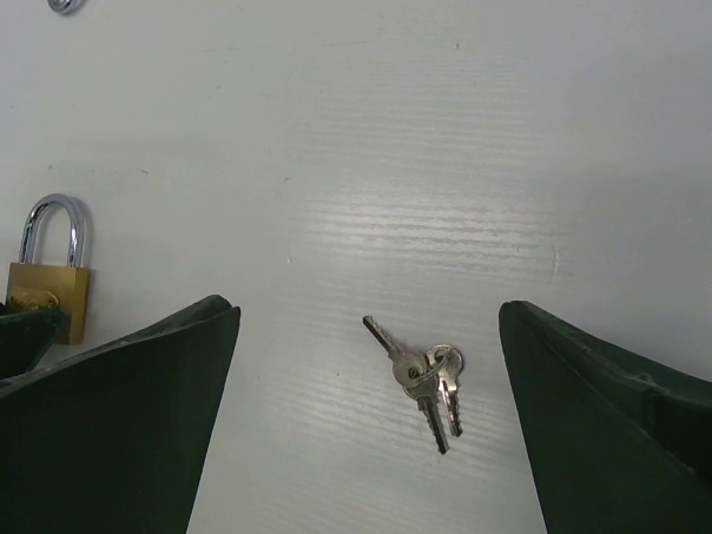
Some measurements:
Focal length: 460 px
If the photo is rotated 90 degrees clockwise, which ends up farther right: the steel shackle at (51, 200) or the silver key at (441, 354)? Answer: The steel shackle.
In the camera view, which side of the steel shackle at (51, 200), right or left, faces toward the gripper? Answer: Right.
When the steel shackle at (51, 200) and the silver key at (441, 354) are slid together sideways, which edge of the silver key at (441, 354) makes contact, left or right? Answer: Left.
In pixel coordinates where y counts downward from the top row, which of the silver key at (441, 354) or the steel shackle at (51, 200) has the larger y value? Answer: The silver key.
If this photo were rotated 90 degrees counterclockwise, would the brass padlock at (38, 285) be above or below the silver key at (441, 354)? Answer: Below.
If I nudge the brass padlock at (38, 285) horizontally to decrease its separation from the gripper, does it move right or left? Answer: Right.
